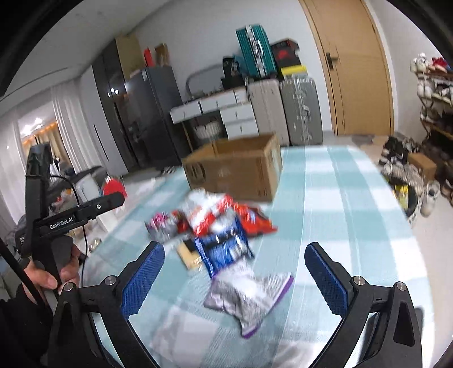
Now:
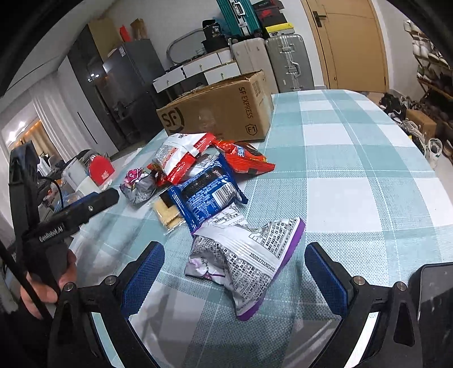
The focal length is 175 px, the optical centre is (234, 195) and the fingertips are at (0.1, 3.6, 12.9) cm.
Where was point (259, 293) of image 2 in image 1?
[258, 321]
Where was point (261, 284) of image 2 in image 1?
[260, 315]
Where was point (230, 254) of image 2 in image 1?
[241, 293]
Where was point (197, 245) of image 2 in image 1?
[216, 285]
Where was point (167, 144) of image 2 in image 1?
[193, 200]
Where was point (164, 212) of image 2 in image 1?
[187, 255]
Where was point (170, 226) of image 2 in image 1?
[192, 267]
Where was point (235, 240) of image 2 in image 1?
[245, 286]
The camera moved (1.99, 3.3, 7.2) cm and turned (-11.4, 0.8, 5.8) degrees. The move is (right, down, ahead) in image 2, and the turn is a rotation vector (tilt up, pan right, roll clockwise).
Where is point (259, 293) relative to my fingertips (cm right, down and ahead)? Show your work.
Match in image 1: (258, 321)
Lens distortion: too large to triangulate
Estimated depth ≈ 11.9 cm
Right of the camera ≈ 1.9 cm
Down from the camera ≈ 7.6 cm
From the fingertips = (right, down, depth) - fingertips = (1.9, 7.6, 11.9) - (0.1, 3.6, 12.9) = (1.8, 4.0, -1.0) cm
Would the fingertips close on that exact spot? no
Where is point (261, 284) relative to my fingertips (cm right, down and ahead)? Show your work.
Match in image 1: (260, 315)
Lens distortion: too large to triangulate
Estimated depth ≈ 12.2 cm
Right of the camera ≈ 2.1 cm
Down from the camera ≈ 6.9 cm
From the fingertips = (right, down, depth) - fingertips = (2.1, 6.9, 12.2) - (0.1, 3.6, 12.9) = (2.0, 3.3, -0.7) cm
Would the fingertips close on that exact spot? no
